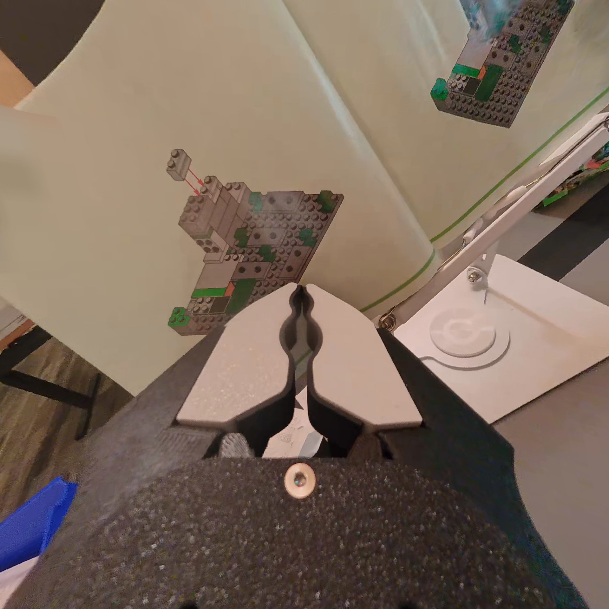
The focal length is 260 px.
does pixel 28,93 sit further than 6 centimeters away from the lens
yes
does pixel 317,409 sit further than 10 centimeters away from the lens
no
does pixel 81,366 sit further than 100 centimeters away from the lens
yes
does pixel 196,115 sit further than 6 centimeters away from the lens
yes
